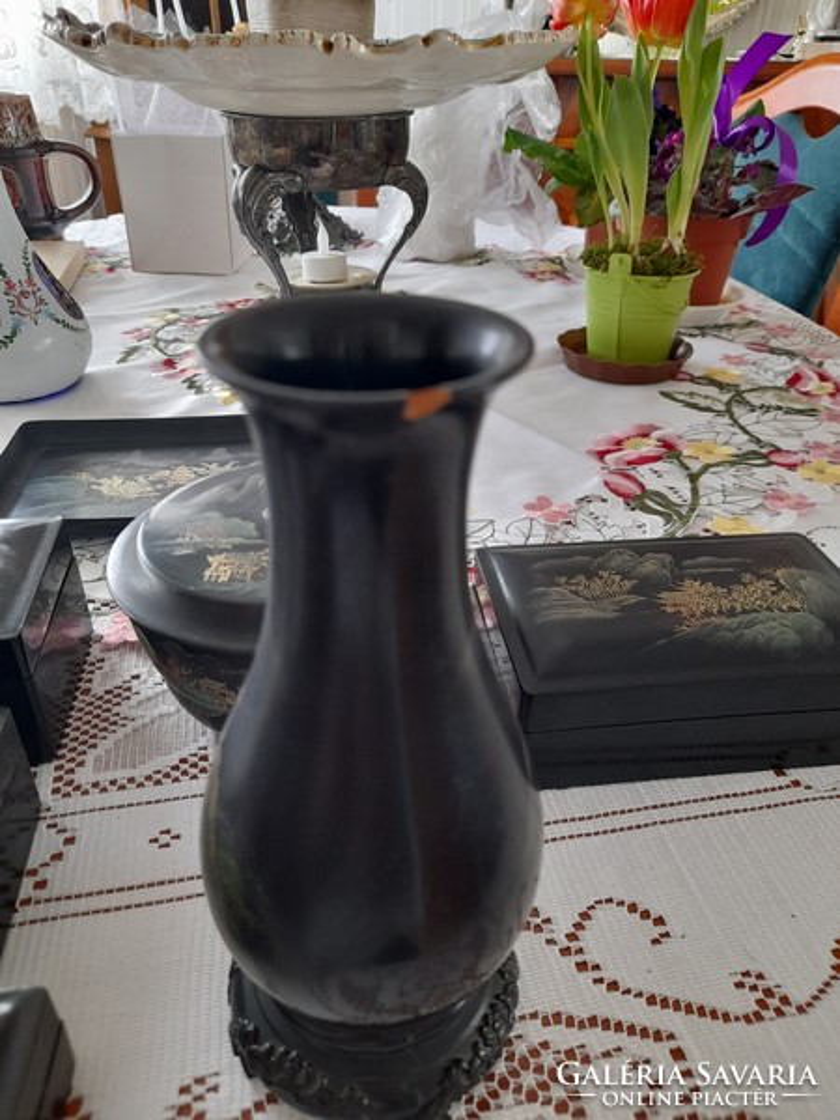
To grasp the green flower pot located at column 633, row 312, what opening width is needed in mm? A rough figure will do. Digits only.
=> 88
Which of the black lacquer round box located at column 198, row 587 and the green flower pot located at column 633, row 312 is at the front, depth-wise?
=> black lacquer round box
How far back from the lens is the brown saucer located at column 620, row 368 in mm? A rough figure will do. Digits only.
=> 878
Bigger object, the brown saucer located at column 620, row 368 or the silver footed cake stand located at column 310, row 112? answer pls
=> silver footed cake stand
